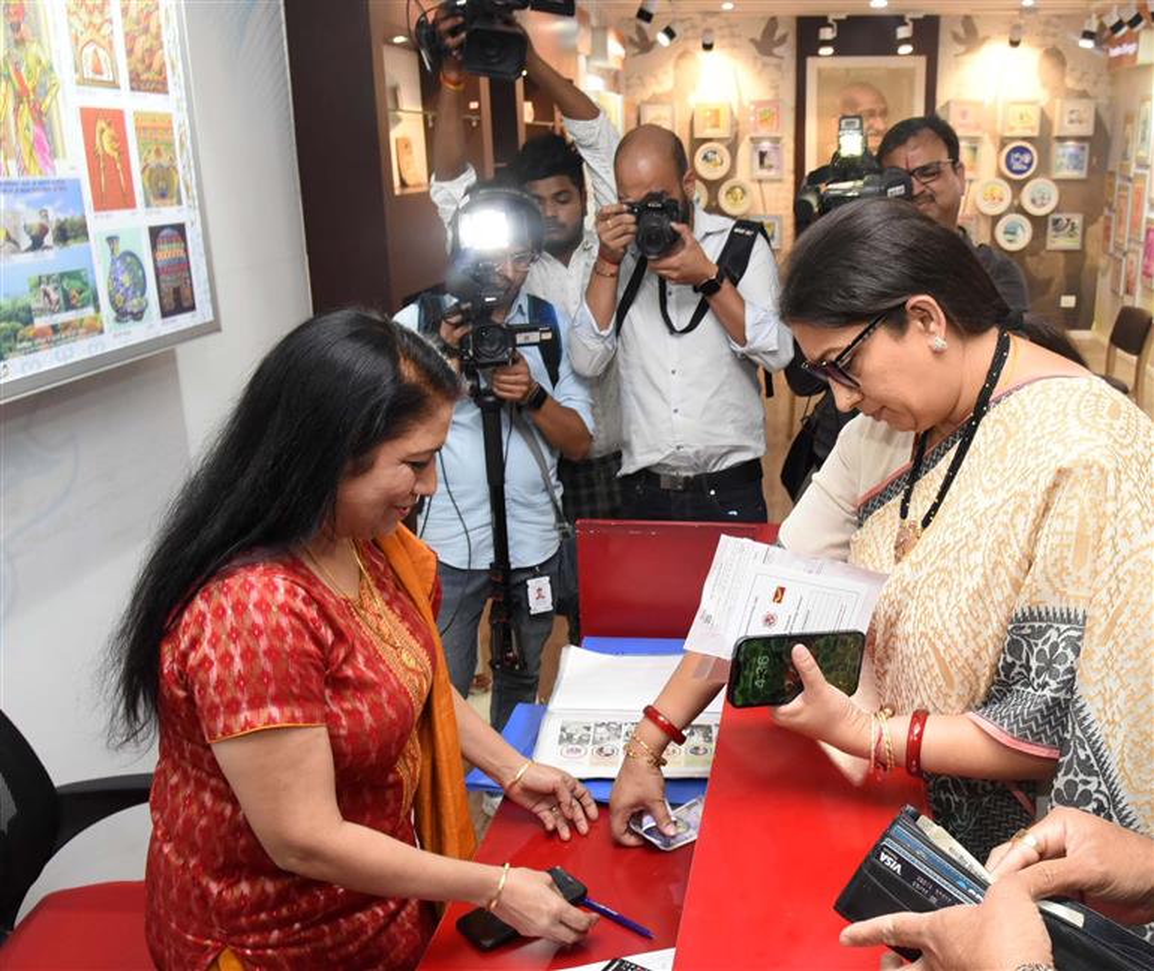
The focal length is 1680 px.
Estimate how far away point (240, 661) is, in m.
1.966
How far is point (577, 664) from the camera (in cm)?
262.1
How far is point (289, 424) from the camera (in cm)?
200.0
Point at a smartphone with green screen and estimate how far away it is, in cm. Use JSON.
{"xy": [780, 673], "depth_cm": 193.0}
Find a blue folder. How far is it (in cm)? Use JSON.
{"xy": [537, 712], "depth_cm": 259.0}
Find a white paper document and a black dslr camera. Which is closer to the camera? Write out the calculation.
White paper document: at (777, 597), depth ≈ 202.2 cm
Black dslr camera: at (849, 177), depth ≈ 316.2 cm
Comparison: 202.2 < 316.2
Closer: white paper document
